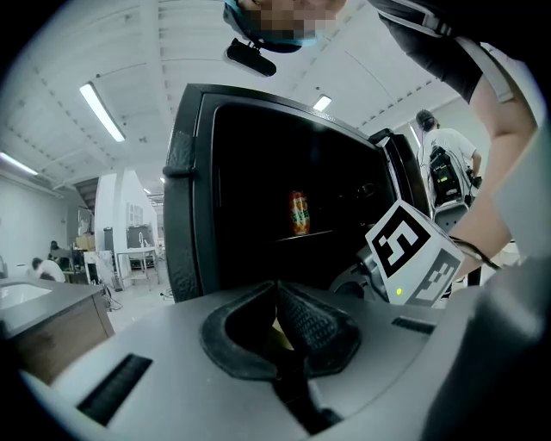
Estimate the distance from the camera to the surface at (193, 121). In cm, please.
10.1
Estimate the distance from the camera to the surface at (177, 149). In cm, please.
9.4
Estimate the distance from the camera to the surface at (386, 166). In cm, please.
26.8
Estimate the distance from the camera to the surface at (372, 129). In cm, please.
242.9
